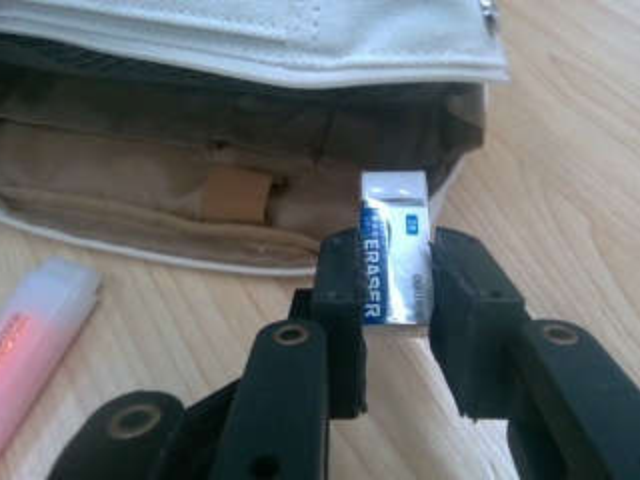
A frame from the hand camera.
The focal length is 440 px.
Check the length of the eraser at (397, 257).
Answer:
3.5 cm
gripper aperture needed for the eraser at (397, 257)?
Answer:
1.4 cm
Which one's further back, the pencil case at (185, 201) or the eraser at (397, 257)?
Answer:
the pencil case
